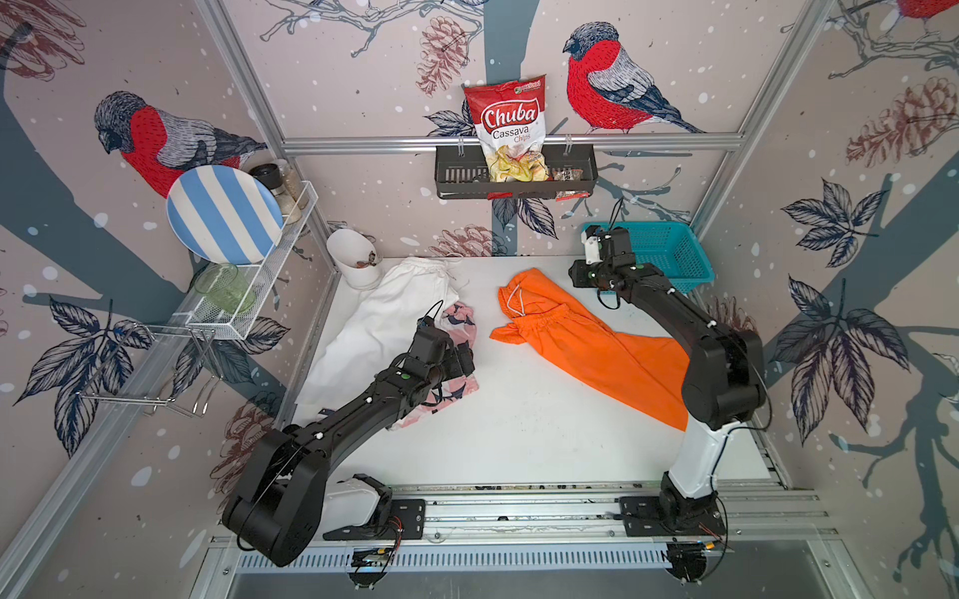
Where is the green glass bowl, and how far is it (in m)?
(222, 283), 0.704 m
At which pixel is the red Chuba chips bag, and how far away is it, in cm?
(508, 117), 81.0 cm
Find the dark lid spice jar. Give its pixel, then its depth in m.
(271, 174), 0.804 m
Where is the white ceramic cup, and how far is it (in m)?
(356, 257), 1.132 m
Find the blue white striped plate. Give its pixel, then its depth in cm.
(224, 214), 73.2 cm
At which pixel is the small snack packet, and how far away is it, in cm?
(560, 174), 92.4 cm
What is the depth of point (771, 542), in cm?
75.7
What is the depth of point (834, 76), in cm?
71.3
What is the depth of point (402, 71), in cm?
83.9
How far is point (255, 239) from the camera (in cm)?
78.8
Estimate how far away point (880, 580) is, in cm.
65.7
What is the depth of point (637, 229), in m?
1.21
